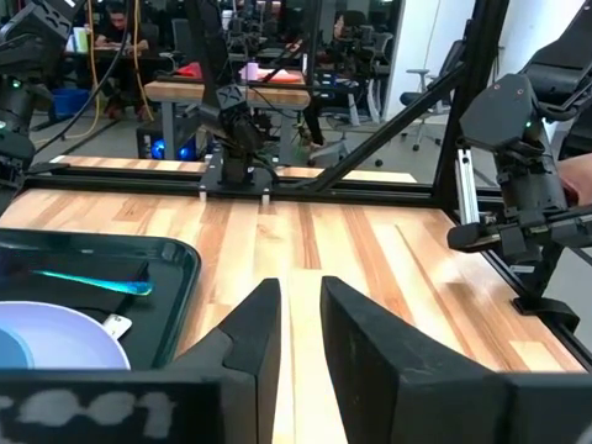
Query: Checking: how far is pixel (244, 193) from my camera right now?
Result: 2.2 ft
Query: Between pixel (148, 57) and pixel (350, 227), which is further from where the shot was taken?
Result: pixel (148, 57)
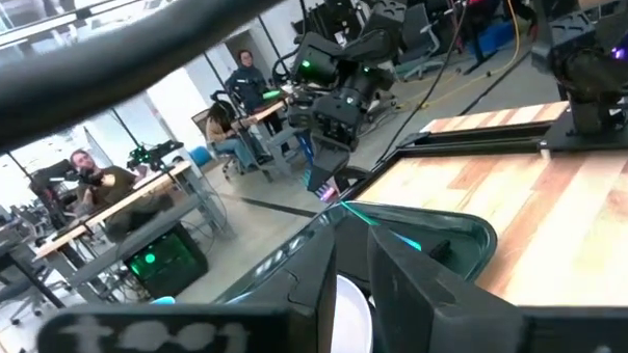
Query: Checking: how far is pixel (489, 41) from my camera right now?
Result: 14.0 ft
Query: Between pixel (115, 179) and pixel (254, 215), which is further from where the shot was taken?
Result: pixel (254, 215)
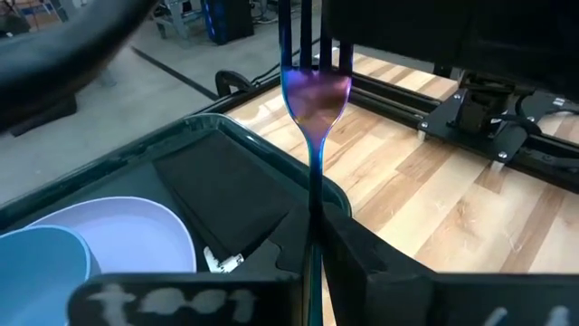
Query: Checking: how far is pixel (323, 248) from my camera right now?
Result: 0.3 ft
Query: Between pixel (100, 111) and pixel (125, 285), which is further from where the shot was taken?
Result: pixel (100, 111)
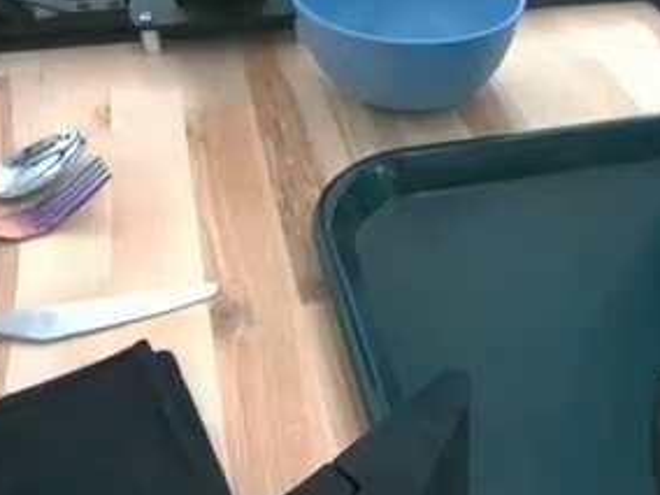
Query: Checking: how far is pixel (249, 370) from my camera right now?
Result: 1.2 ft
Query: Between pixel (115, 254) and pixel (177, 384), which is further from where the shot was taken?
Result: pixel (115, 254)
